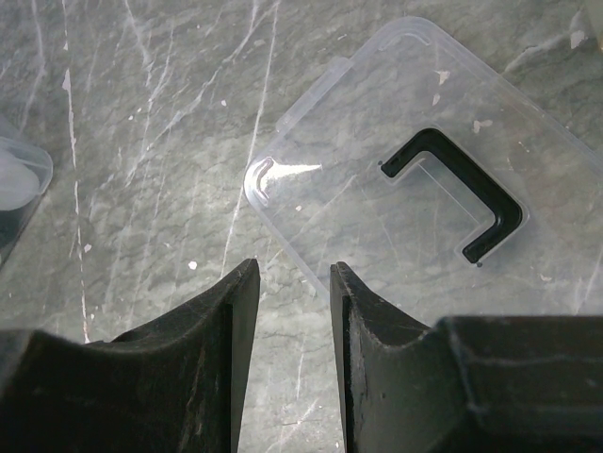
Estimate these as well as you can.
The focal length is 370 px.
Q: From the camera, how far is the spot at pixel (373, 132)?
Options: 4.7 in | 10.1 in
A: 10.1 in
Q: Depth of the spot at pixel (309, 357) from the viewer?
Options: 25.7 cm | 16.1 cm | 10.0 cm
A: 25.7 cm
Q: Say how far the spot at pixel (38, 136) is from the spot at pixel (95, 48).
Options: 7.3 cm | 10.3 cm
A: 10.3 cm
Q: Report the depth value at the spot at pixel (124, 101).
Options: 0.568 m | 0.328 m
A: 0.328 m
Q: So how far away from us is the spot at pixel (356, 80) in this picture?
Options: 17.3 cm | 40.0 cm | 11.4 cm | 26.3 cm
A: 26.3 cm
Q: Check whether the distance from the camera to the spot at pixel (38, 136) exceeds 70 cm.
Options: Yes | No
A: No
